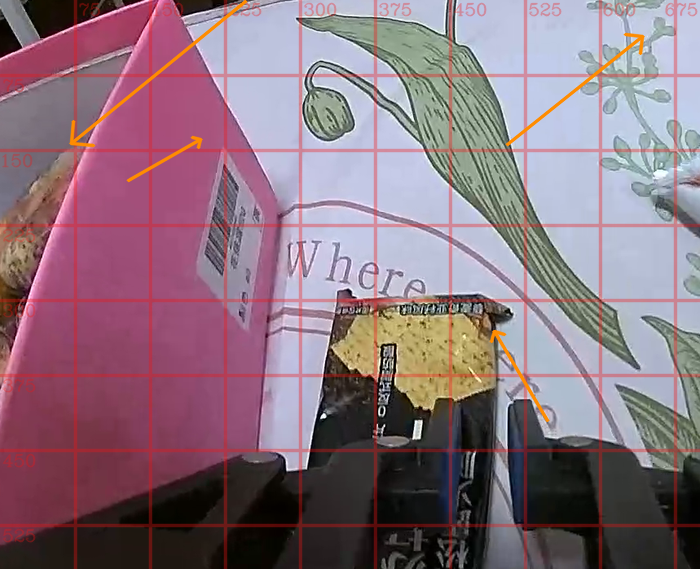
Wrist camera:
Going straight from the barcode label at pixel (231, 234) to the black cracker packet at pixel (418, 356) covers 7.4 centimetres.
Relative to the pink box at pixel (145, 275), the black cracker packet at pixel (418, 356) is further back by 3.8 centimetres.
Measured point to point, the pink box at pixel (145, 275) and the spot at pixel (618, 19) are 25.3 centimetres apart.
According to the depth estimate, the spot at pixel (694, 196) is 18.2 centimetres from the camera.
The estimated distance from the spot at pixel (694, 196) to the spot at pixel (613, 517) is 15.0 centimetres.
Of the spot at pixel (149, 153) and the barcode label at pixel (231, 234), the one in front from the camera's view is the spot at pixel (149, 153).
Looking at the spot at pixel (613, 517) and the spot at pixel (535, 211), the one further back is the spot at pixel (535, 211).
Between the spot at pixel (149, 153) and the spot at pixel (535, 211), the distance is 13.6 centimetres.
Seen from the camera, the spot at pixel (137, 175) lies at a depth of 15.0 centimetres.
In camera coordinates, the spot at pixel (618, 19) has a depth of 26.4 centimetres.
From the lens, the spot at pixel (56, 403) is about 11.2 centimetres away.
